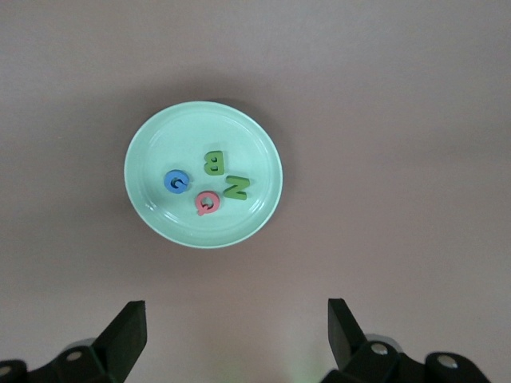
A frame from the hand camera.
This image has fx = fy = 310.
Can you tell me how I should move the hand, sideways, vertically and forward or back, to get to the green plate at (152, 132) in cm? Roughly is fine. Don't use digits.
Left by eleven centimetres, up by eleven centimetres, forward by twenty-three centimetres.

